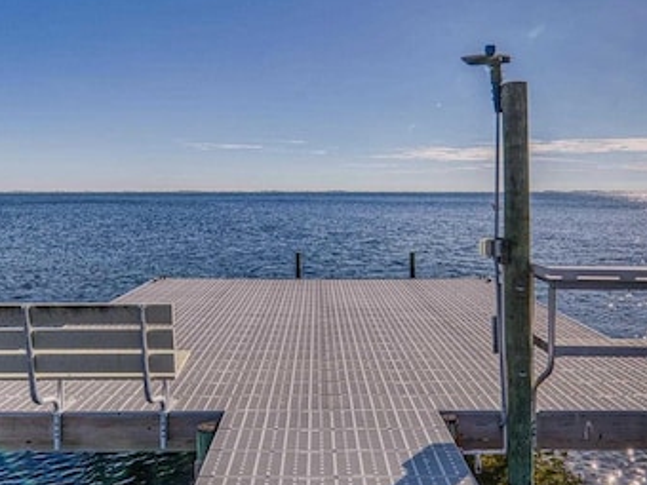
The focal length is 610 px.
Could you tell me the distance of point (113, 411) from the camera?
6.36m

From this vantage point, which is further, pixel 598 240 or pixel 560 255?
pixel 598 240

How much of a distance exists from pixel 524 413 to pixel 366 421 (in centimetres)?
157

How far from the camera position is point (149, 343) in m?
6.14

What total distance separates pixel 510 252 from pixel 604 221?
82387mm

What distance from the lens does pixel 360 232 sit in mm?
57501

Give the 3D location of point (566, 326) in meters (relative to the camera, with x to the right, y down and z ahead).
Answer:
(4.38, 1.49, 11.17)

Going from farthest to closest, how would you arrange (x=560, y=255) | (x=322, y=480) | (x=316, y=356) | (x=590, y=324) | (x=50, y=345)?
1. (x=560, y=255)
2. (x=590, y=324)
3. (x=316, y=356)
4. (x=50, y=345)
5. (x=322, y=480)

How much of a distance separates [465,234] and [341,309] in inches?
1808

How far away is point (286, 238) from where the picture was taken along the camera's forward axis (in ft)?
165

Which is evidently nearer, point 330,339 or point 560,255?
point 330,339

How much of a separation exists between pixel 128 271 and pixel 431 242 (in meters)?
24.6

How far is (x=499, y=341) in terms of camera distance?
18.9 feet

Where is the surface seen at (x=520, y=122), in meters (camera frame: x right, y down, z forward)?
(1.78, -1.09, 5.42)

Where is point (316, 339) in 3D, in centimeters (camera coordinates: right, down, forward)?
(-11, 154, 1000)

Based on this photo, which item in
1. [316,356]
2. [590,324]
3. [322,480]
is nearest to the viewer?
[322,480]

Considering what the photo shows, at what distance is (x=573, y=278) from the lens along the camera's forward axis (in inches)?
202

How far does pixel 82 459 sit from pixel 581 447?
7.25 meters

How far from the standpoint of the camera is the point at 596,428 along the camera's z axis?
6.53 meters

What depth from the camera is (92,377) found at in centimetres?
607

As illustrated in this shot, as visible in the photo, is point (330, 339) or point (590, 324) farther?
point (590, 324)

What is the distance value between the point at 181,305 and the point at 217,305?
78 cm

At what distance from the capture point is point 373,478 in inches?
202
